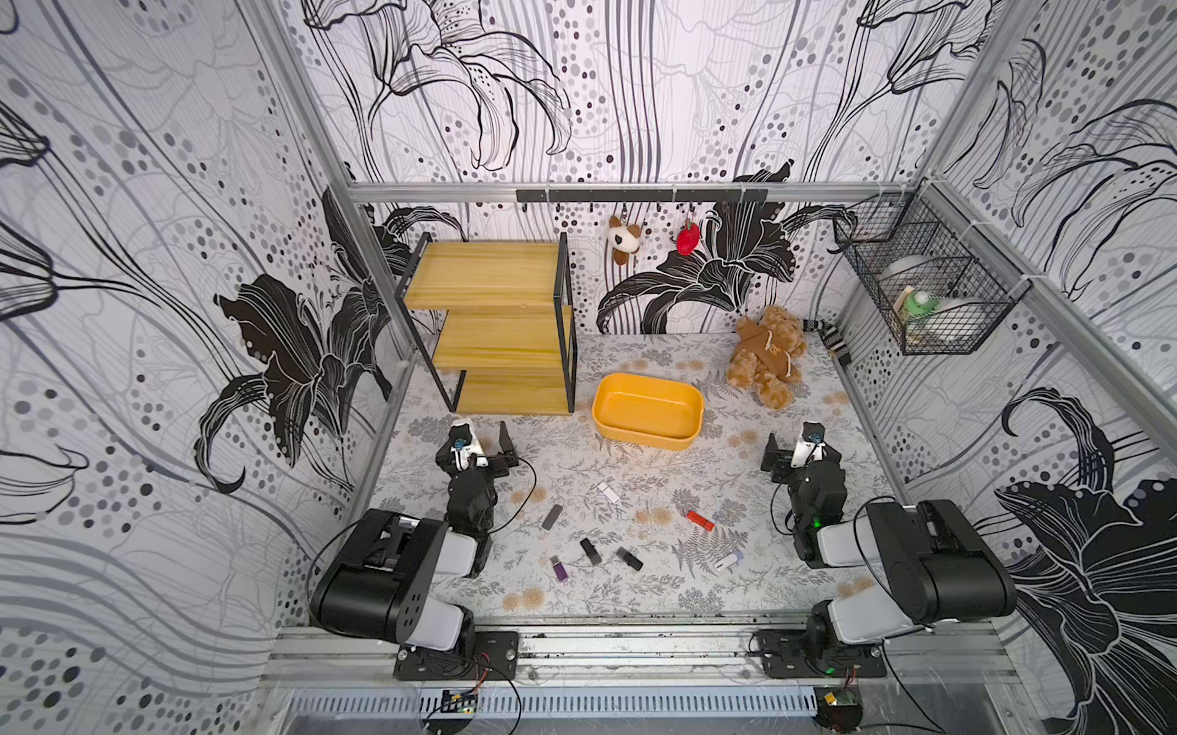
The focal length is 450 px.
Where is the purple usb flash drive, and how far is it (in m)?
(559, 568), 0.847 m
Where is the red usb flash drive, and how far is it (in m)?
(697, 517), 0.903 m
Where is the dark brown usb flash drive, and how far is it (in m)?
(621, 552), 0.863 m
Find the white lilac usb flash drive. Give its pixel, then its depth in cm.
(731, 560), 85.1 cm
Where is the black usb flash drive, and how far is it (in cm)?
(586, 544), 87.4 cm
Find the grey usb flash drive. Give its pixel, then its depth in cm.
(554, 514), 92.2 cm
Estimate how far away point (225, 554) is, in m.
0.68
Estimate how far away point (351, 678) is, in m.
0.74
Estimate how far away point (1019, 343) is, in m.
0.74
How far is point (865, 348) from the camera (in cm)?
116.4
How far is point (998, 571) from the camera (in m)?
0.45
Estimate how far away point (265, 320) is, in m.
0.73
